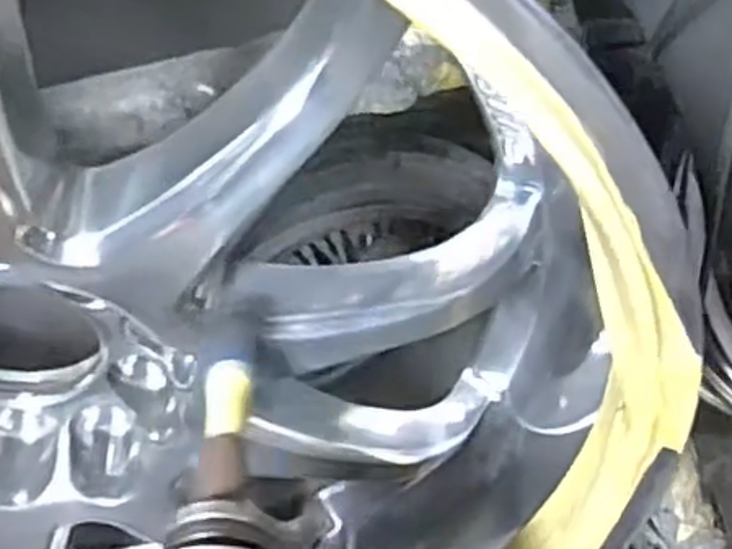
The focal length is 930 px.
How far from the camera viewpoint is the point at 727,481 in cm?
109.4

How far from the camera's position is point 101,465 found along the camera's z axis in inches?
15.85

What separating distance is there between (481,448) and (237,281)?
0.544 ft

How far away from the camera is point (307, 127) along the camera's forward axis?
0.971 ft

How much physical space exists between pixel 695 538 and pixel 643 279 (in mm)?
241

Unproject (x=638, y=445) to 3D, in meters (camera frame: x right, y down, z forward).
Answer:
(0.101, 0.064, 0.334)

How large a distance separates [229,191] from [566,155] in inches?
4.37

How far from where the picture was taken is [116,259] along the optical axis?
0.32 m

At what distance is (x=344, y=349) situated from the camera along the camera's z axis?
0.36 metres

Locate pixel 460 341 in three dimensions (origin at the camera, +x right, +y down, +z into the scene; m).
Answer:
(0.049, 0.034, 0.470)

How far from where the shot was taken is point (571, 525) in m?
0.38

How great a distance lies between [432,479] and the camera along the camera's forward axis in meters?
0.47

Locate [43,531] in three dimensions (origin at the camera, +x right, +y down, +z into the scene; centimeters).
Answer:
(-12.6, 10.5, 41.0)

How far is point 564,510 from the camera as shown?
38.4 cm

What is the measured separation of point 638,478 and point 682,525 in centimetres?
13.3

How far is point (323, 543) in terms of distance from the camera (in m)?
0.51
